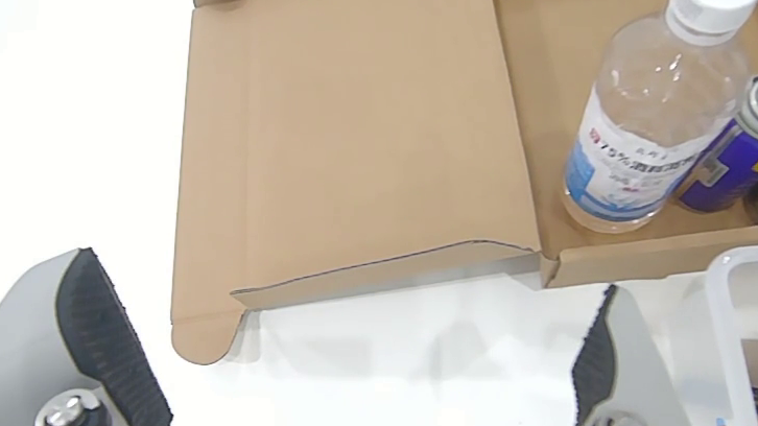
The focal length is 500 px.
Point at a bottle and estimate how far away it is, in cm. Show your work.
Position in the image: (674, 72)
Edge pixels: (602, 62), (726, 122)
Apparent span = sqrt((726 - 602)**2 + (122 - 62)**2) = 138 px
Physical span ~ 6.4 cm
Depth = focal length * physical span / apparent span = 500 * 6.4 / 138 = 23.2 cm
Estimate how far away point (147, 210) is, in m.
0.423
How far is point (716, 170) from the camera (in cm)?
29.2
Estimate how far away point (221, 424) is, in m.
0.361
